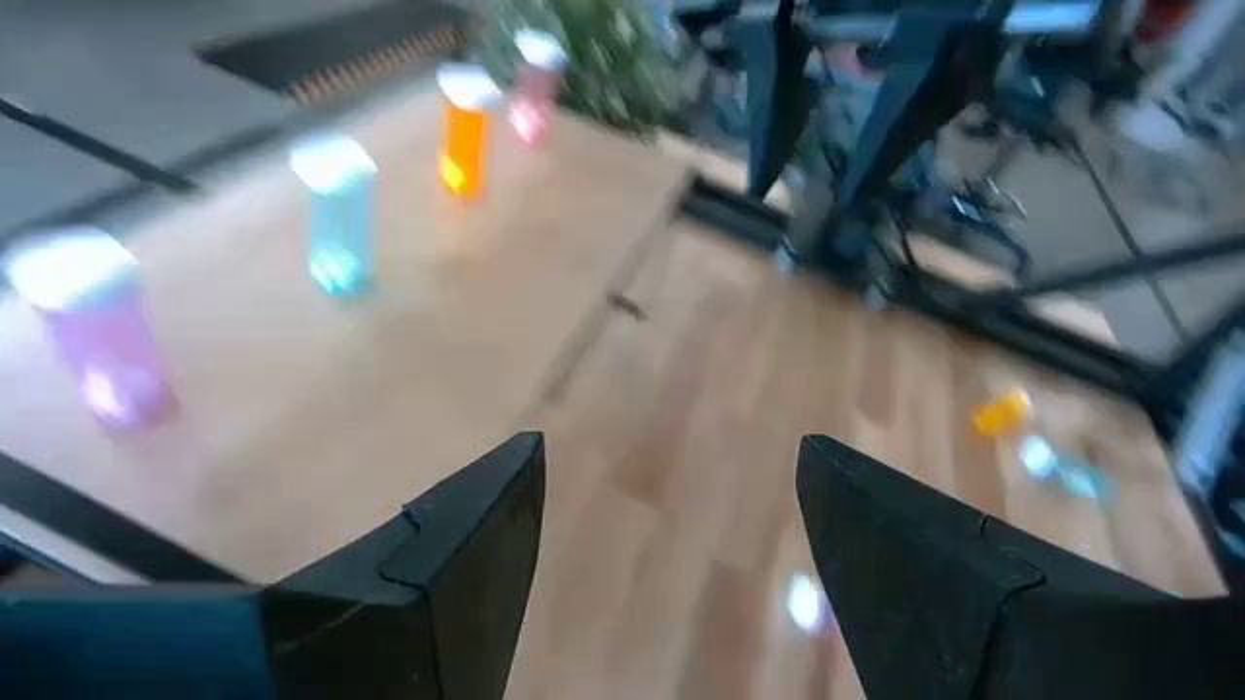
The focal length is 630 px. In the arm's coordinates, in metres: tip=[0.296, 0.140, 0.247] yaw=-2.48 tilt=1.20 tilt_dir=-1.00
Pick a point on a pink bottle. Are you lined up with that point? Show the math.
Pink bottle: at (71, 271)
Going straight down, the gripper lands: below the picture
Offset right in the picture ≈ -0.159 m
Offset up in the picture ≈ 0.077 m
Picture right, in the arm's axes = (cos(yaw), sin(yaw)) = (cos(-2.48), sin(-2.48)) = (-0.789, -0.614)
Picture up, in the arm's axes = (-sin(yaw), cos(yaw)) = (0.614, -0.789)
Move = offset right × picture right + offset up × picture up = -0.159 × (-0.789, -0.614) + 0.077 × (0.614, -0.789) = (0.173, 0.037) m
Target = tip + move = (0.296, 0.140) + (0.173, 0.037) = (0.469, 0.177) m
Distance to move = √(0.173² + 0.037²) = 0.177 m
Lined up (within 0.02 m)? 0.177 ≥ 0.02, so no
